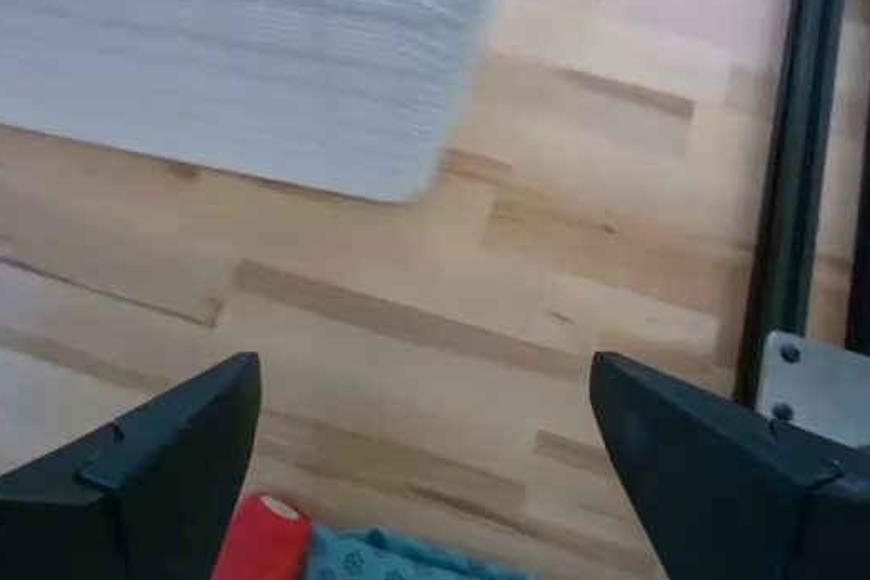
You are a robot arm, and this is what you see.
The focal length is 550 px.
To land the fingertips on the red tube near (254, 542), translate the gripper 73mm left, 142mm down and 98mm forward.
